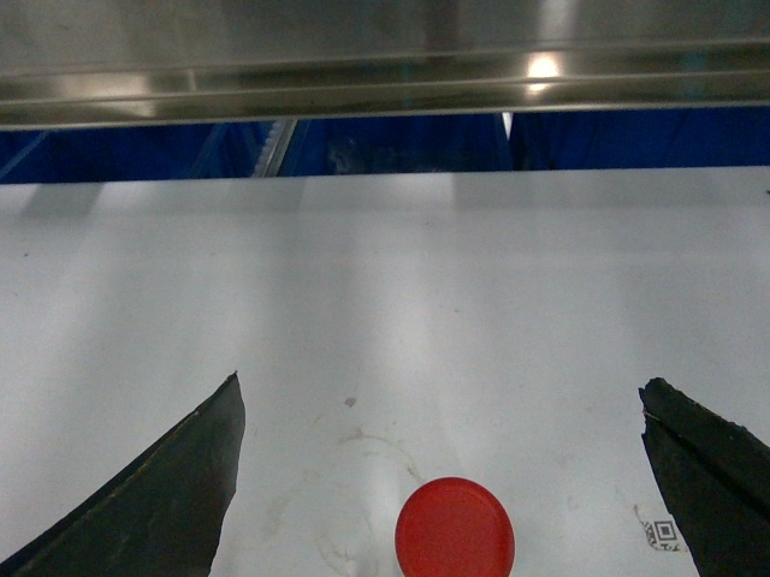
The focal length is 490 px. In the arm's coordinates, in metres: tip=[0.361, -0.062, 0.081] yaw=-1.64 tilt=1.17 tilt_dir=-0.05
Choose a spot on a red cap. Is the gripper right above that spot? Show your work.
Red cap: at (455, 527)
Going straight down, the gripper lands at: (437, 498)
Gap right in the image ~ 0.006 m
Gap up in the image ~ -0.009 m
Image right, in the arm's axes = (cos(yaw), sin(yaw)) = (cos(-1.64), sin(-1.64)) = (-0.069, -0.998)
Image up, in the arm's axes = (-sin(yaw), cos(yaw)) = (0.998, -0.069)
Move = gap right * image right + gap up * image up = 0.006 * (-0.069, -0.998) + (-0.009) * (0.998, -0.069) = (-0.009, -0.005) m
Target = tip + move = (0.361, -0.062) + (-0.009, -0.005) = (0.352, -0.067) m
Distance to move = sqrt((-0.009)**2 + (-0.005)**2) = 0.010 m
Lined up (within 0.02 m)? 0.010 < 0.02, so yes
